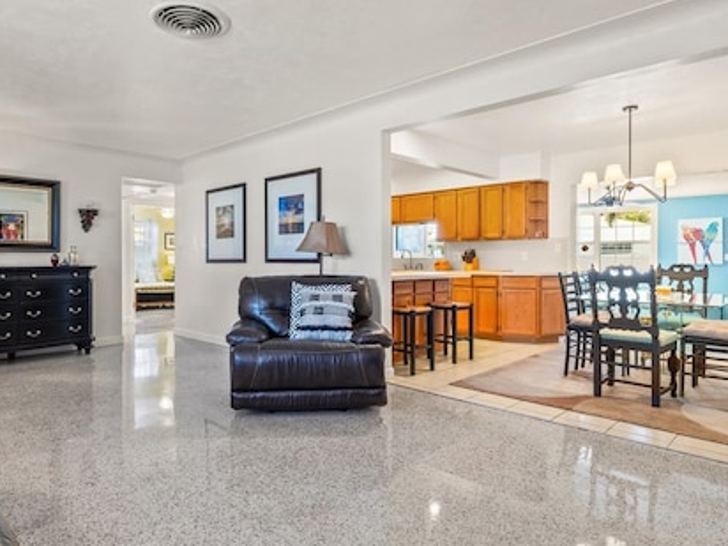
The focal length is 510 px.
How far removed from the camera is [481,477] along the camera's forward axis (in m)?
2.56

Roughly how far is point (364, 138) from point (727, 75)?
9.29 ft

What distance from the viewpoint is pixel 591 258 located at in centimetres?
767

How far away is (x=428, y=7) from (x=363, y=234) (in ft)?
7.12

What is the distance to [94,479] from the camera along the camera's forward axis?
2.31 meters

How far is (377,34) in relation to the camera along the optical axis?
3205 mm

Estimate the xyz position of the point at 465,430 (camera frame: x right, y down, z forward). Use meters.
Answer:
(0.61, 0.98, 3.26)

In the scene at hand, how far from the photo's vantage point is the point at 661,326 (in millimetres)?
4890

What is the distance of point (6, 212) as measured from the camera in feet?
16.8

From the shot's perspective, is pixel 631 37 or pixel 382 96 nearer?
pixel 631 37

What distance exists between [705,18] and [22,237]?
6186 mm

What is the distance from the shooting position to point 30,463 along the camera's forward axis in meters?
2.44

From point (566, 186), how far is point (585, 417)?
4.22 m

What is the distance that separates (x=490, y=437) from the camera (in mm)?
3147

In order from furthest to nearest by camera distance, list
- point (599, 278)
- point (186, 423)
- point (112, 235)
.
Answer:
point (112, 235) → point (599, 278) → point (186, 423)

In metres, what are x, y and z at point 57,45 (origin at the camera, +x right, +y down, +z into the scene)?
(-1.99, -1.48, 3.08)

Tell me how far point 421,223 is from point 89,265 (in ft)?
15.4

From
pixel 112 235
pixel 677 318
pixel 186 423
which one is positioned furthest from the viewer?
pixel 112 235

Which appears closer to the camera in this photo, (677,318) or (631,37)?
(631,37)

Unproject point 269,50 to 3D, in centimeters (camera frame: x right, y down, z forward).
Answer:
(-64, -149, 336)

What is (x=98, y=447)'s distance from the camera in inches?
106

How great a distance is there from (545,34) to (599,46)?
1.29 ft

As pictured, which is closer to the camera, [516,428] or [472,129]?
[516,428]
